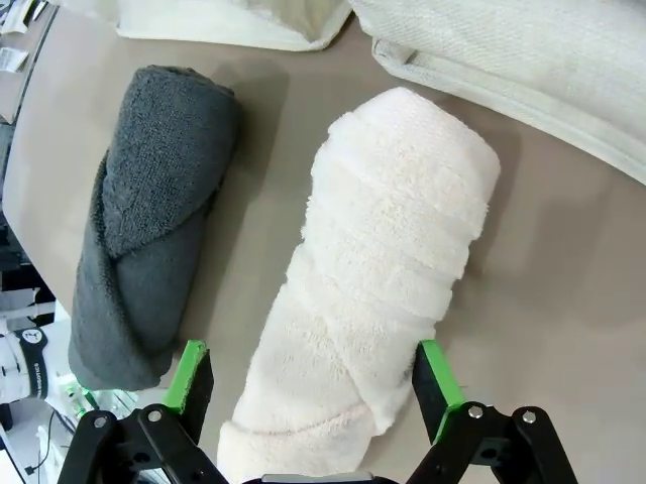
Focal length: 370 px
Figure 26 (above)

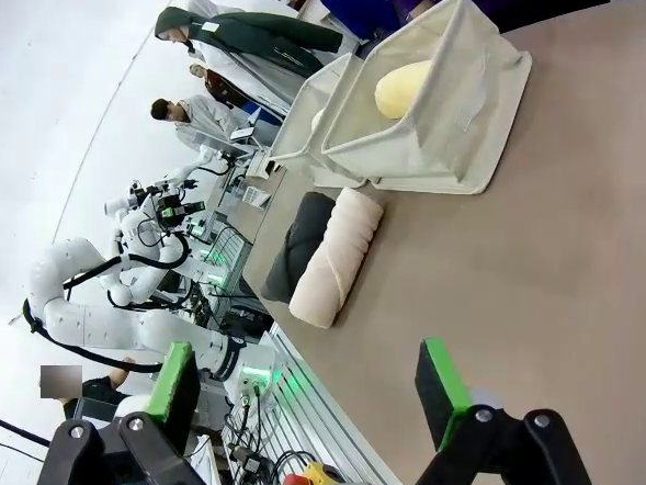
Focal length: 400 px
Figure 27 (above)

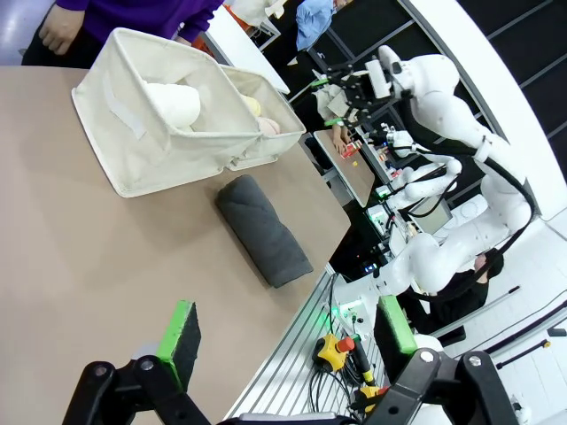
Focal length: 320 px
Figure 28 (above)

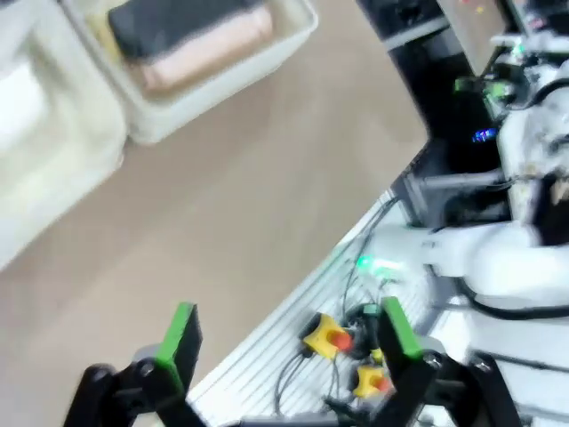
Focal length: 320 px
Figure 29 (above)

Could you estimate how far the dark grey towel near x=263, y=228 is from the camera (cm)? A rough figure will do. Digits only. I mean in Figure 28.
55
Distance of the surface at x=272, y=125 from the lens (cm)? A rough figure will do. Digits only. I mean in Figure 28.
86
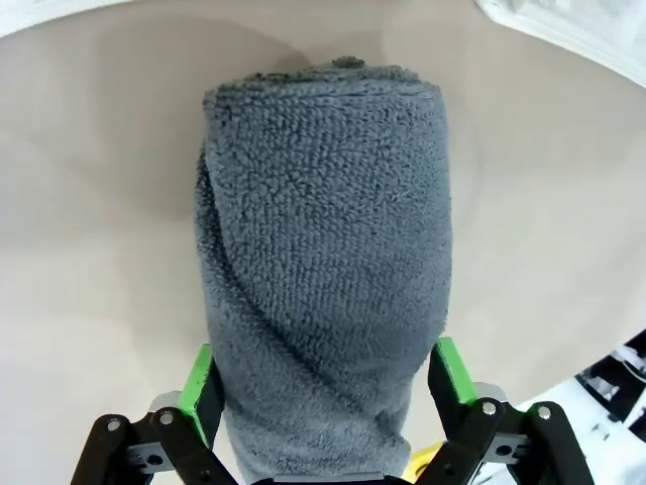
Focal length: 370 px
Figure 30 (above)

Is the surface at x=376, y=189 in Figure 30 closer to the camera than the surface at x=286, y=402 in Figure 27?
yes
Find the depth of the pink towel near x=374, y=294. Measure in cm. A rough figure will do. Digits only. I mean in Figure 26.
13
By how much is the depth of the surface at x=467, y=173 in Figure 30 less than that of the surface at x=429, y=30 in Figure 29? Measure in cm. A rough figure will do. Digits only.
122
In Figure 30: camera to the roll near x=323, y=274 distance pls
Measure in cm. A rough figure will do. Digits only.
9
